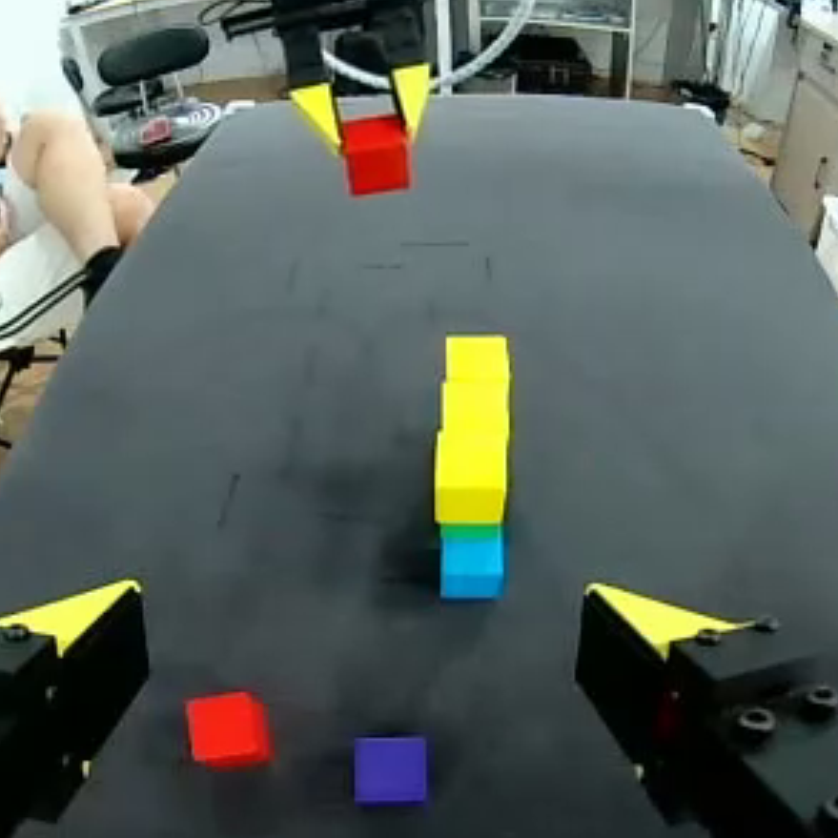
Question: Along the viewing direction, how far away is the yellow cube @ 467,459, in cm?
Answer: 25.4

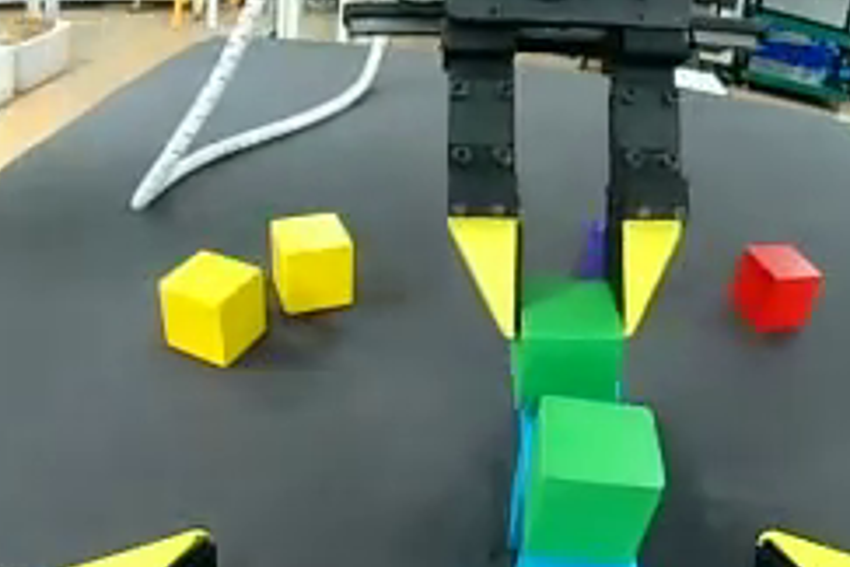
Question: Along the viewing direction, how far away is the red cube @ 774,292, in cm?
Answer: 33.2

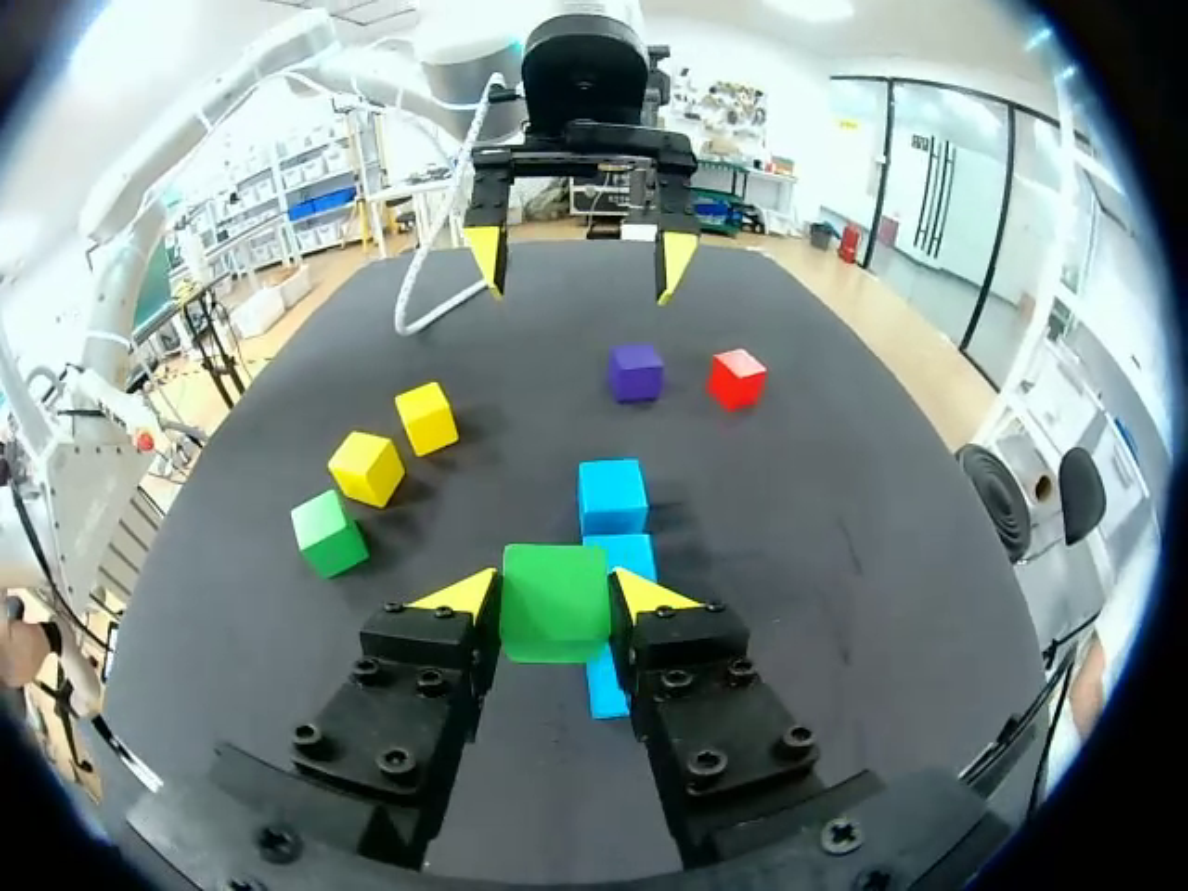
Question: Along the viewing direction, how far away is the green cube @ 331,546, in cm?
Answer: 16.5

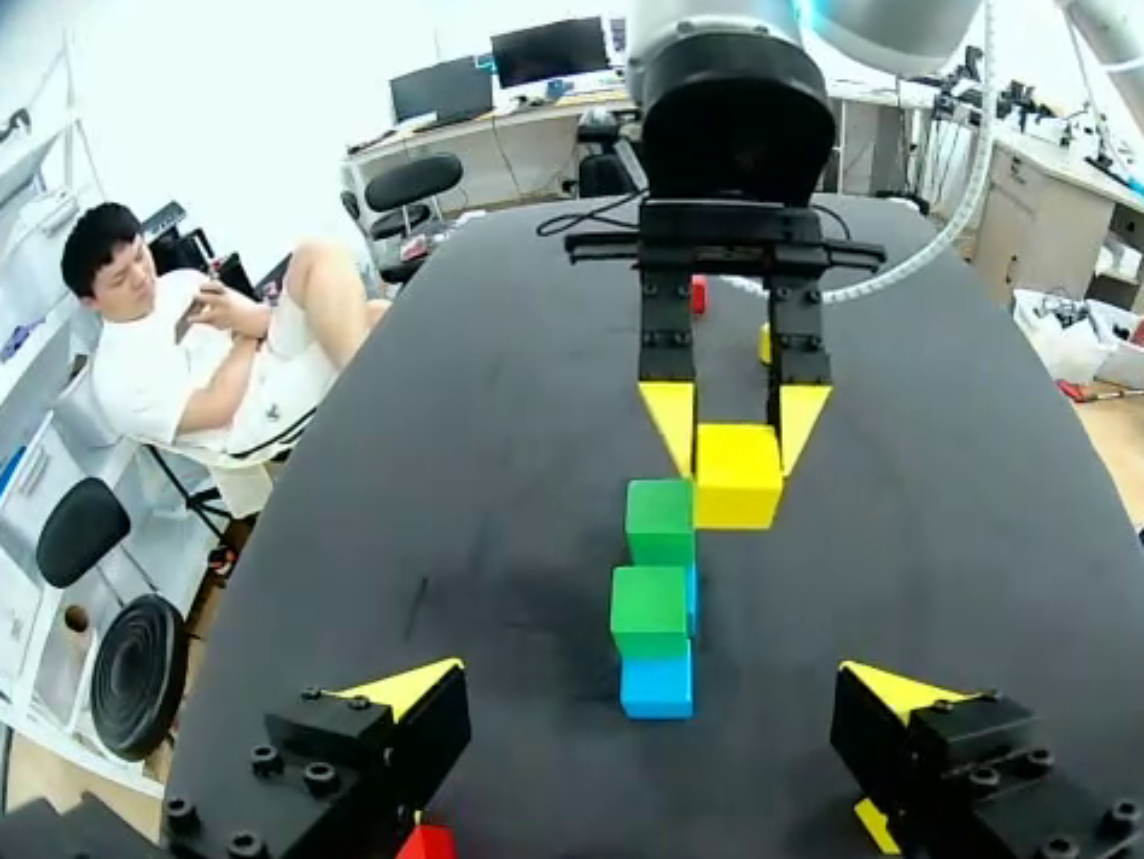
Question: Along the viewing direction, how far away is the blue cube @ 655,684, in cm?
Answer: 20.6

